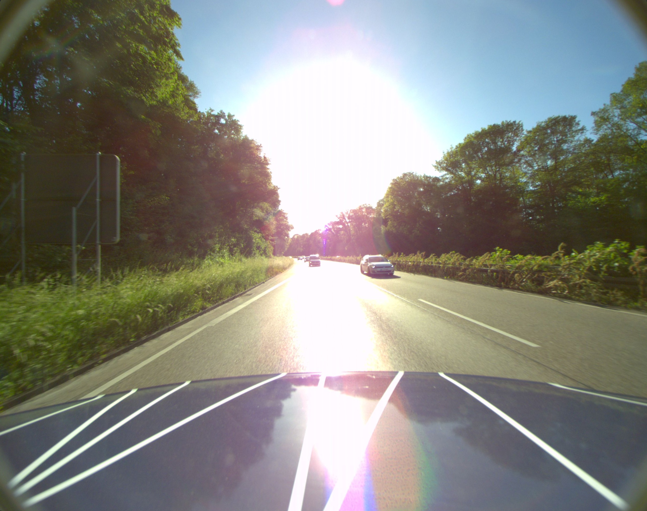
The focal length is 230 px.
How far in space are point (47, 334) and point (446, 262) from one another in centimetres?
1587

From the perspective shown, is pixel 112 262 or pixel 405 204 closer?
pixel 112 262

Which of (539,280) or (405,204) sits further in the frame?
(405,204)

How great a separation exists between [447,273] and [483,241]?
36.4 metres

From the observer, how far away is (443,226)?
4732 cm

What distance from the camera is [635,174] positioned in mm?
21108

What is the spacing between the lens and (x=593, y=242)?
26107mm

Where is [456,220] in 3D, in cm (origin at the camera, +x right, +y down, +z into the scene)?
(2604, -744, 4502)

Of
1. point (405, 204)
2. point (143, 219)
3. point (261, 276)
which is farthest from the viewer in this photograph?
point (405, 204)

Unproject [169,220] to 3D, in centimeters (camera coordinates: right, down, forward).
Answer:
(-854, -204, 1249)

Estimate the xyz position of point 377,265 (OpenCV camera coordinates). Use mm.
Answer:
(4238, 564, 18260)

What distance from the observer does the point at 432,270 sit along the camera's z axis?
14221mm

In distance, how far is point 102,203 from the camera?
17.6 feet

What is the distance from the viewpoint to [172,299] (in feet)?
18.3

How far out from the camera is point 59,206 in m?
5.35

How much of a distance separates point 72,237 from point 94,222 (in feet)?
2.46

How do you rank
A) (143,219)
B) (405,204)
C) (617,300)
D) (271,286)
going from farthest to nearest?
(405,204) → (271,286) → (143,219) → (617,300)

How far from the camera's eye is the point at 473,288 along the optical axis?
10010 millimetres

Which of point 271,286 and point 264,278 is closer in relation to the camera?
point 271,286

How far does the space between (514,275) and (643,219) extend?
2574cm

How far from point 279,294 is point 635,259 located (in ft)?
36.0

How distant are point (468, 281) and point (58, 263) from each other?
49.6 ft

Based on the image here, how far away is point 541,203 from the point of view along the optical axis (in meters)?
41.6
